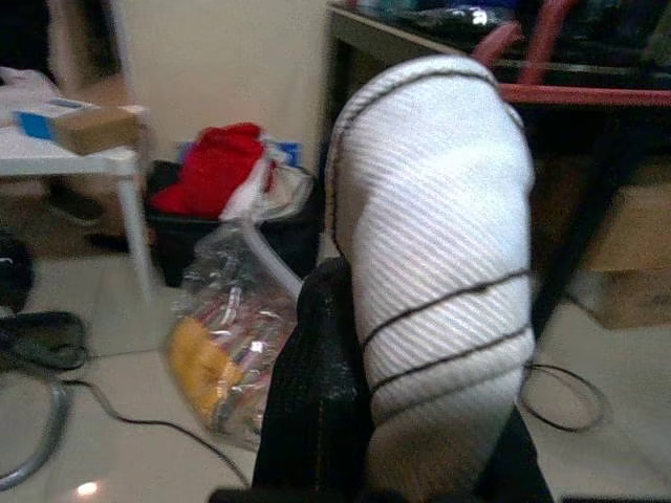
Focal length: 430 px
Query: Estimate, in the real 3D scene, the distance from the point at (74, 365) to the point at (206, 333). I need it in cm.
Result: 32.0 cm
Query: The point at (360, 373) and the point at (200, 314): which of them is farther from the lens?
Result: The point at (200, 314)
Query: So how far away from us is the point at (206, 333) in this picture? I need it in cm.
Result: 88.0 cm
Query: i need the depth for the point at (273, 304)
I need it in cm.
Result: 90.2 cm
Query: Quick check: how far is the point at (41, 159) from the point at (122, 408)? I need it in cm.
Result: 53.8 cm
